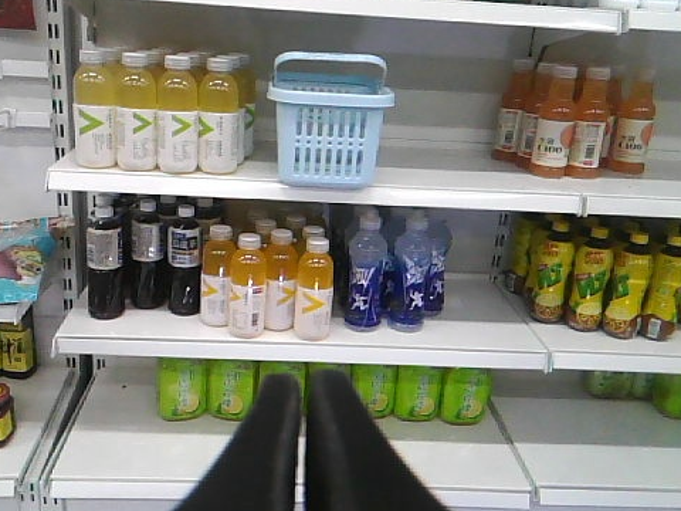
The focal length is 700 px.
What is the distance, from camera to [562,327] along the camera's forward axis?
1.396m

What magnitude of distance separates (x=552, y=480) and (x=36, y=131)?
1.206 meters

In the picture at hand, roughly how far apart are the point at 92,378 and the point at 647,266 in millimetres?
1154

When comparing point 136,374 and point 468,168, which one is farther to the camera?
point 136,374

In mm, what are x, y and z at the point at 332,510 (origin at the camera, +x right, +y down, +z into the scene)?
(-1, 29, 81)

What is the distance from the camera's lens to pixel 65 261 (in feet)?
4.765

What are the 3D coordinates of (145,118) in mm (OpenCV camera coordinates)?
(-305, -214, 1084)

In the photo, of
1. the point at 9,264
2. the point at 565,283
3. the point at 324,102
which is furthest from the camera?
the point at 565,283

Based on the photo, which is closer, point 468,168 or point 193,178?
point 193,178

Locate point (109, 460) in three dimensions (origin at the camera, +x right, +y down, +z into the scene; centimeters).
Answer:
(-42.3, 37.7, 128.5)

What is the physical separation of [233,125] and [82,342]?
0.457 metres

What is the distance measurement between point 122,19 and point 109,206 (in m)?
0.390

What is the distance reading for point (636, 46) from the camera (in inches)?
57.71

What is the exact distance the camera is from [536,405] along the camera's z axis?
1.583 metres

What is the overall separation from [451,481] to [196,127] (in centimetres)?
78.8

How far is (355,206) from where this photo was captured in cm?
130.6

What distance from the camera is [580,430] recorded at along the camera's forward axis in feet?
4.947

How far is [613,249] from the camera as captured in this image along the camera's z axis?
1.346 meters

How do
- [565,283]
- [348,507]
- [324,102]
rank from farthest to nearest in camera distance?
[565,283]
[324,102]
[348,507]

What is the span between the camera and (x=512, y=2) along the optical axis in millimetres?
1330

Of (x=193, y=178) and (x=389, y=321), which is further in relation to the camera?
(x=389, y=321)

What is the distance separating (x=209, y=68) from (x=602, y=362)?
0.858 meters

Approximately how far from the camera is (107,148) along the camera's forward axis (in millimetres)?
1102
